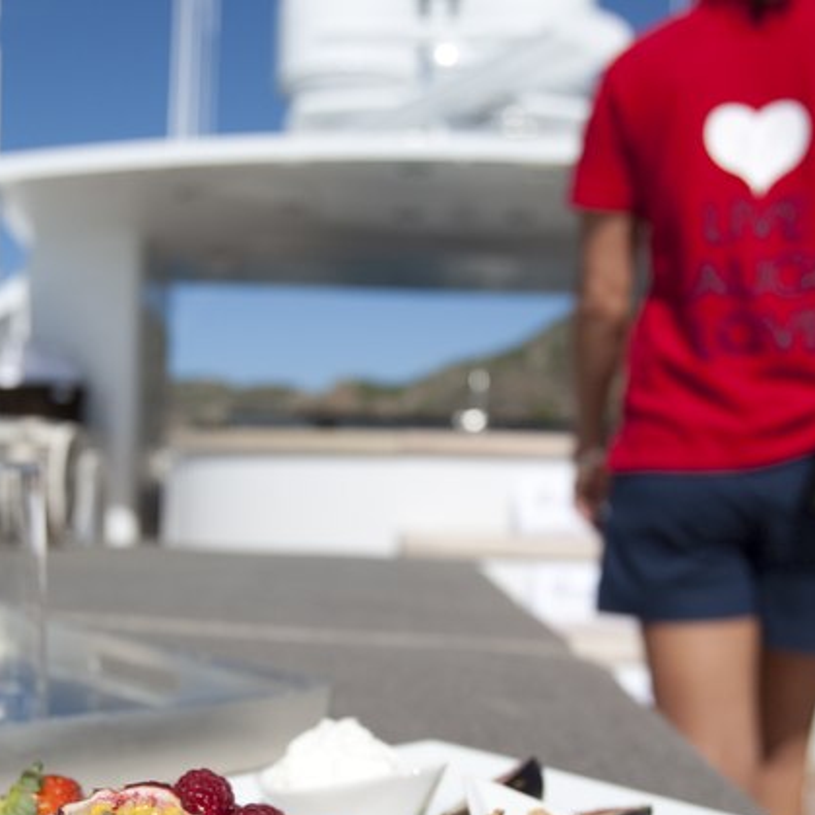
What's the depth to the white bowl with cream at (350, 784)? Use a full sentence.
From where the picture was taken, the white bowl with cream at (350, 784) is about 70.3cm away.

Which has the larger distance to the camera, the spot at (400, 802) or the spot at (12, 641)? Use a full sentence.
Checking the spot at (400, 802) against the spot at (12, 641), the farther from the camera turns out to be the spot at (12, 641).

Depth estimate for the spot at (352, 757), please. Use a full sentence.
Relative to the camera, the spot at (352, 757) sits at a depth of 71.9cm.

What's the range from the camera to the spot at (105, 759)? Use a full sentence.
The distance between the camera and the spot at (105, 759) comes out to 75.0cm.

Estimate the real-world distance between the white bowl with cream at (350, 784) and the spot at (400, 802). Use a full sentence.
The estimated distance from the spot at (400, 802) to the white bowl with cream at (350, 784) is 2.4cm.

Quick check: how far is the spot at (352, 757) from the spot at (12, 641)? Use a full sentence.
The spot at (352, 757) and the spot at (12, 641) sit about 22.2cm from each other.

